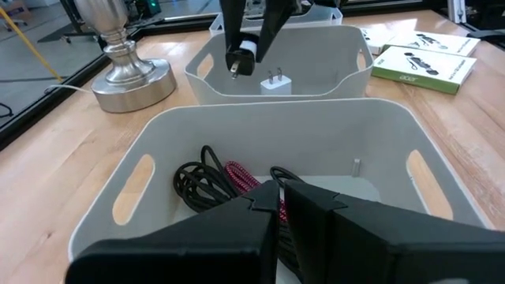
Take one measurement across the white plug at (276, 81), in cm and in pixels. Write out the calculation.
Actual span ~ 3.4 cm
Endpoints: (262, 81), (291, 81)
Span in pixels = 291 - 262 = 29 px
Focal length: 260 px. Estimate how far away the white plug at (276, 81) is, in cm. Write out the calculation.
Distance from the camera = focal length * actual span / span in pixels = 260 * 3.4 / 29 = 30.5 cm
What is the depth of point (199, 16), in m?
0.68
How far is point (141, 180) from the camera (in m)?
0.26
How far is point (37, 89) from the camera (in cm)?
223.2
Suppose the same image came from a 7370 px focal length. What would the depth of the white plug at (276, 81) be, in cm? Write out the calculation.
Distance from the camera = focal length * actual span / span in pixels = 7370 * 3.4 / 29 = 864.1 cm
